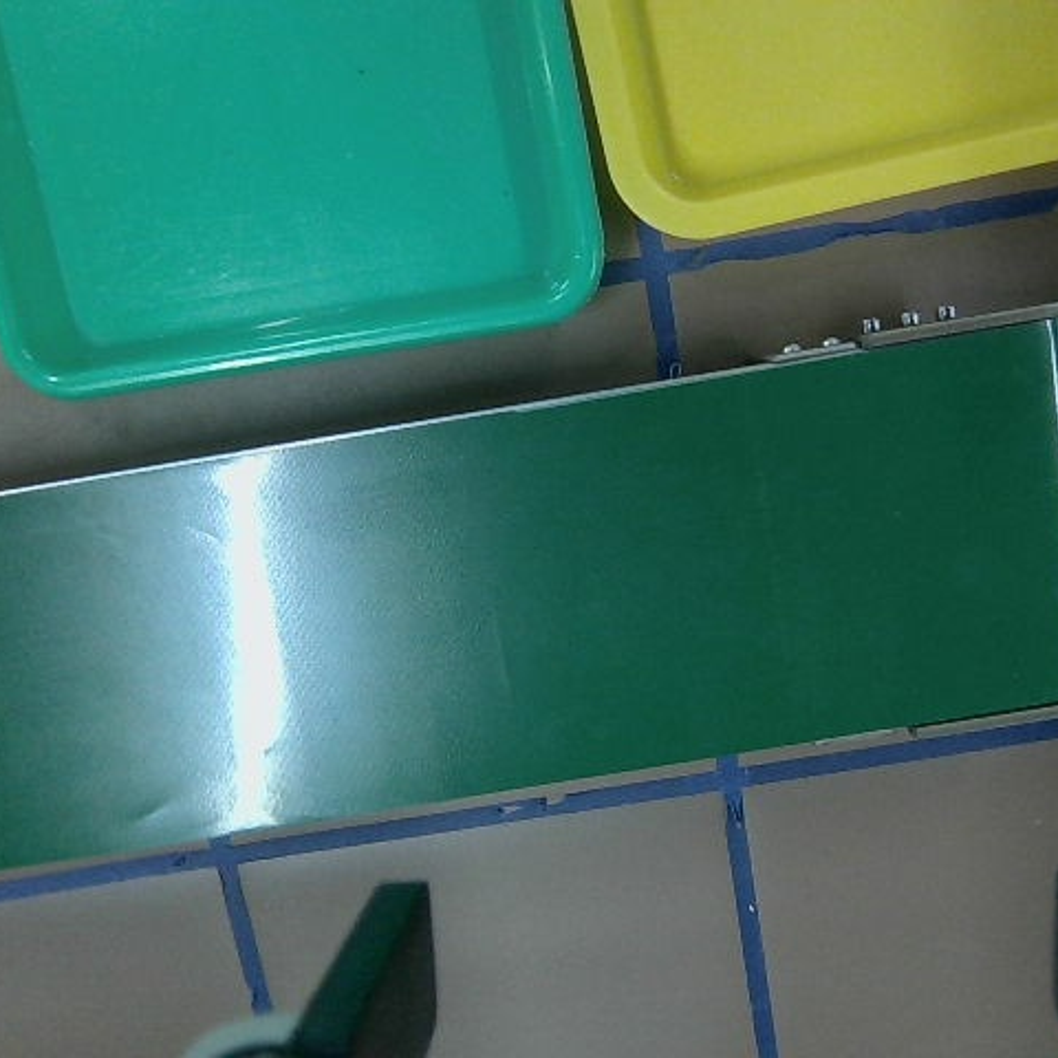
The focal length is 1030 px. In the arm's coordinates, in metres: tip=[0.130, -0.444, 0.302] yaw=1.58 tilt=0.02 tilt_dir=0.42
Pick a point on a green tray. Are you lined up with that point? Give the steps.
Green tray: at (208, 188)
Where the gripper would land: (689, 602)
Gap right in the picture ~ -0.196 m
Gap up in the picture ~ 0.171 m
Picture right, in the arm's axes = (cos(yaw), sin(yaw)) = (cos(1.58), sin(1.58)) = (-0.009, 1.000)
Picture up, in the arm's axes = (-sin(yaw), cos(yaw)) = (-1.000, -0.009)
Move = gap right * picture right + gap up * picture up = -0.196 * (-0.009, 1.000) + 0.171 * (-1.000, -0.009) = (-0.169, -0.198) m
New position = tip + move = (0.130, -0.444) + (-0.169, -0.198) = (-0.039, -0.642) m
Length of the move = sqrt((-0.169)**2 + (-0.198)**2) = 0.260 m
Lined up (within 0.02 m)? 0.260 >= 0.02, so no
